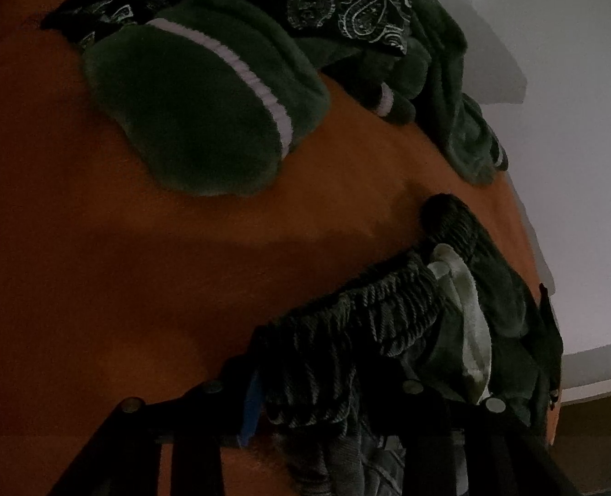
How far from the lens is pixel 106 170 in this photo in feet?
0.413

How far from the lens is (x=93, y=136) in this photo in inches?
4.89

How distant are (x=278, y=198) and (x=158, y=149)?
0.087 metres

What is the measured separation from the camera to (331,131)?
9.78 inches

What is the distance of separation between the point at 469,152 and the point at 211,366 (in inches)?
20.03

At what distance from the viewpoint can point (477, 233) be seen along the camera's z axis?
271 mm

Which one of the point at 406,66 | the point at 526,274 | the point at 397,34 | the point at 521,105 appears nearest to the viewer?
the point at 397,34

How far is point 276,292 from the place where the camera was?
16.6 cm

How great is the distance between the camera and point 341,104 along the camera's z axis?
0.910ft

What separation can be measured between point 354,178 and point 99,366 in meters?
0.235

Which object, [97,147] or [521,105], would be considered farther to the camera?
[521,105]

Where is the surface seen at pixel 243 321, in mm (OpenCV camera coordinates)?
(-34, 40, 148)

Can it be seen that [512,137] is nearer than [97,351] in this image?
No

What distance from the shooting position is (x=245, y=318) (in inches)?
5.89

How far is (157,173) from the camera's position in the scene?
0.460 feet

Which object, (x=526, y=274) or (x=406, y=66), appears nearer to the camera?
(x=406, y=66)

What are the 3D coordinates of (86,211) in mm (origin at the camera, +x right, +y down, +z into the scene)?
(-116, -20, 115)

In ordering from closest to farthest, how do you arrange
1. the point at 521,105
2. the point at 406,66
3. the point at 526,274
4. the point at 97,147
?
the point at 97,147 < the point at 406,66 < the point at 526,274 < the point at 521,105

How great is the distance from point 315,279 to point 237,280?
0.177 feet

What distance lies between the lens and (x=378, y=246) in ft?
0.766

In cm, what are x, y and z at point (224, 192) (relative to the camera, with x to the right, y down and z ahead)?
(-4.7, -3.2, 15.5)

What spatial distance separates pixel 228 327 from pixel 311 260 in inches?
2.88

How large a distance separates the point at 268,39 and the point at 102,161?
13.9 cm
